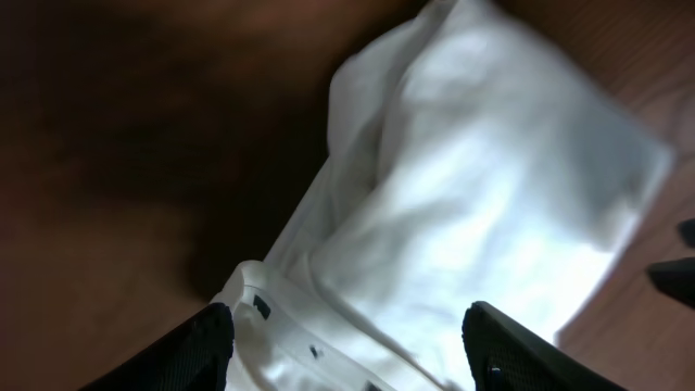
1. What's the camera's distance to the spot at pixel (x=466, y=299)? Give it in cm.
Approximately 18.6 cm
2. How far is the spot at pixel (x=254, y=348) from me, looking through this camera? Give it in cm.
Approximately 15.2 cm
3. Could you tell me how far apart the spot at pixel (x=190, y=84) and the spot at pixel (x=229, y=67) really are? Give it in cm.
Approximately 2.1 cm
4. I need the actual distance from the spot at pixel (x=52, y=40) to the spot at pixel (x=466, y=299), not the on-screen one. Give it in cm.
Approximately 23.5 cm
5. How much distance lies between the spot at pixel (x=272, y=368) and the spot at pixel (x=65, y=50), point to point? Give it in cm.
Approximately 17.3 cm
